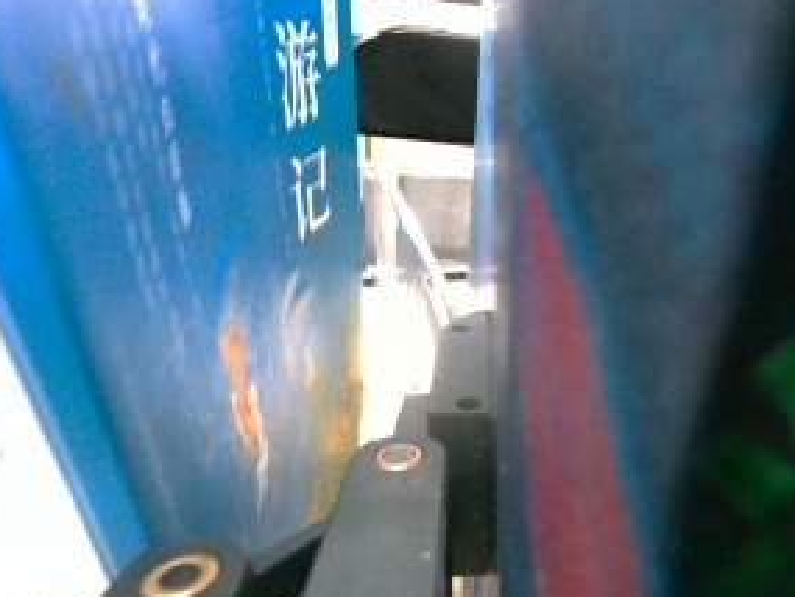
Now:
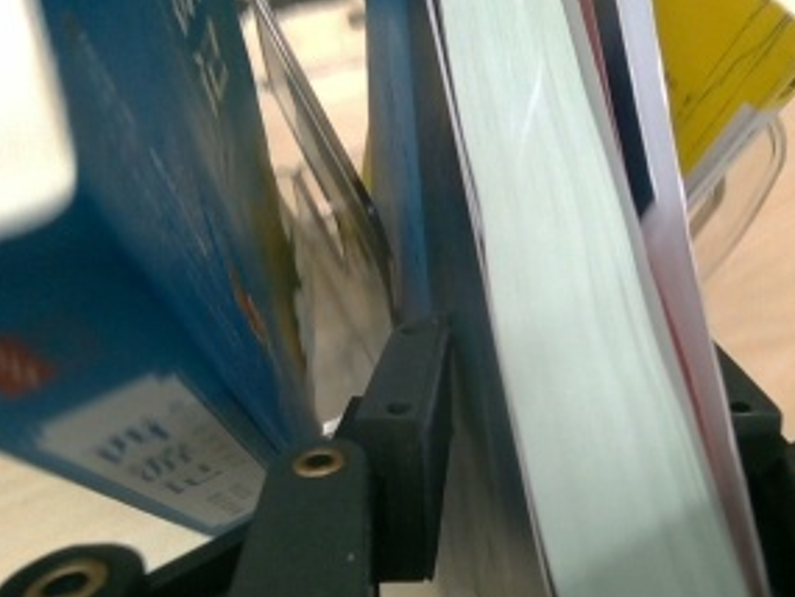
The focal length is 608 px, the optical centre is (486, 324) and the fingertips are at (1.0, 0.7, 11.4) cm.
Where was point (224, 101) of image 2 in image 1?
[313, 240]
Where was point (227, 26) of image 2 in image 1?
[343, 161]
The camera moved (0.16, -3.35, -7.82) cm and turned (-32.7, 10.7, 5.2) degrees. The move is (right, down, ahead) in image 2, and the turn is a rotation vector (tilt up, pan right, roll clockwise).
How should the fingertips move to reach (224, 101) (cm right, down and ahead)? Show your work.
Same point in image 1: (313, 240)
Lens distortion: small
With the camera's turn undone = (313, 240) rotated by (32.7, -10.7, -5.2) degrees = (70, -196)
Disparity in y = -196 - 101 = -297 px
Pixels from centre = -196 - 324 = -520 px
Depth = (focal length * move down - pixels from centre * move ahead) / disparity = (608 * (-3.35) - (-520) * (-7.82)) / (-297) = (-2036.8 - 4066.4) / (-297) = -6103.2 / (-297) = 20.5 cm
Right of the camera = (x - centre x) * depth / focal length = (224 - 486) * 20.5 / 608 = -8.8 cm
Down from the camera = (y - centre y) * depth / focal length = (101 - 324) * 20.5 / 608 = -7.5 cm
From the fingertips = (right, down, depth) - fingertips = (-8.8, -7.5, 20.5) - (1.0, 0.7, 11.4) = (-9.8, -8.2, 9.1) cm
Would the fingertips close on that exact spot? no
